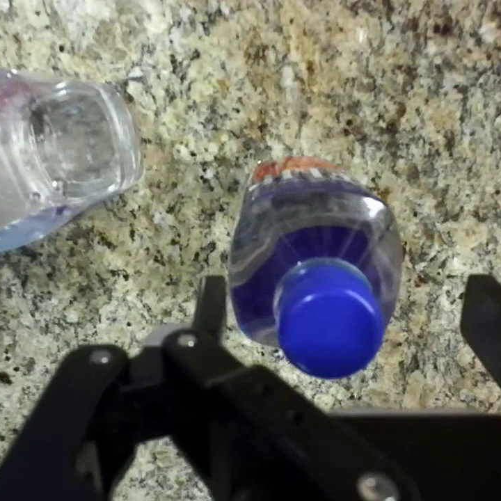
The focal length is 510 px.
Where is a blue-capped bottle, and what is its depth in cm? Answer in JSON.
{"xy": [328, 327], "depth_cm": 14.0}
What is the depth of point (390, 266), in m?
0.179
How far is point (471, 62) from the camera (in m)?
0.288
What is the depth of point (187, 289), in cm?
33.0
